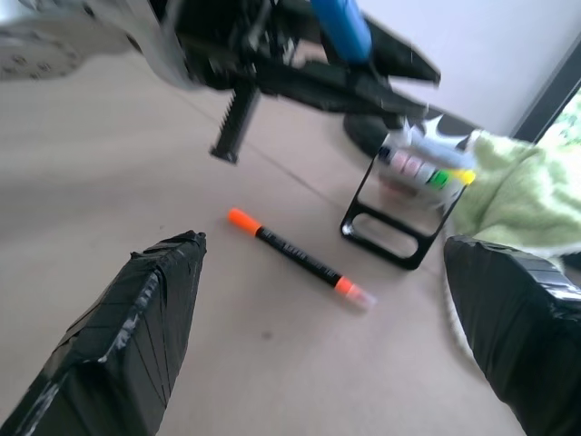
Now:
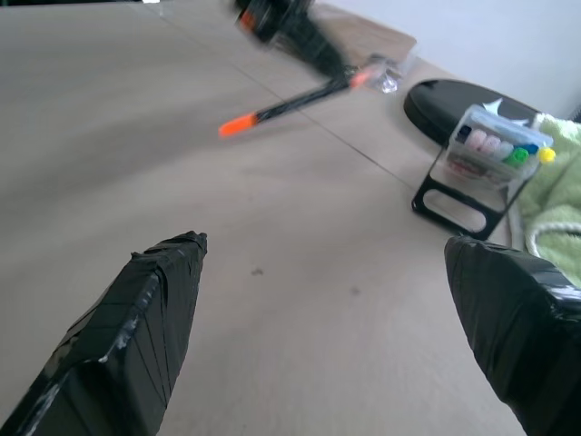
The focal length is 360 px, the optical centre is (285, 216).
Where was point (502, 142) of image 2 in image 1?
[423, 164]
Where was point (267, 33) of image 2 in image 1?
moved
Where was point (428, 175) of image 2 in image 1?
[355, 199]
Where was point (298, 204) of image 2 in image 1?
[213, 236]
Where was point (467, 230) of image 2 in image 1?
[399, 257]
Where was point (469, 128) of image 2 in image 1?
[389, 151]
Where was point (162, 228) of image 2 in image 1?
[45, 272]
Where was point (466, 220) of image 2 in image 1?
[399, 245]
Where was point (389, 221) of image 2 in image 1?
[316, 249]
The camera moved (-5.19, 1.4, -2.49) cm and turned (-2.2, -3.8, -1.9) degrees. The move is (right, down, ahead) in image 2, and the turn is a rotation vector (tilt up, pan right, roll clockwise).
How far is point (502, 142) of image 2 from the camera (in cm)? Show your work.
Same point in image 1: (423, 164)
Lens distortion: small
With the camera's turn undone = (423, 164) rotated by (2.2, 3.8, 1.9) degrees = (454, 153)
Shift in x = 454 - 502 = -48 px
Pixels from centre = 454 - 285 = 169 px
Depth = (focal length * move right - pixels from centre * move ahead) / shift = (360 * (-5.19) - 169 * (-2.49)) / (-48) = (-1868.4 - (-420.81)) / (-48) = -1447.59 / (-48) = 30.2 cm
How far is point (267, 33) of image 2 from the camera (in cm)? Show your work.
Same point in image 1: it moved, so can't triangulate
Estimated depth ~ 27.0 cm
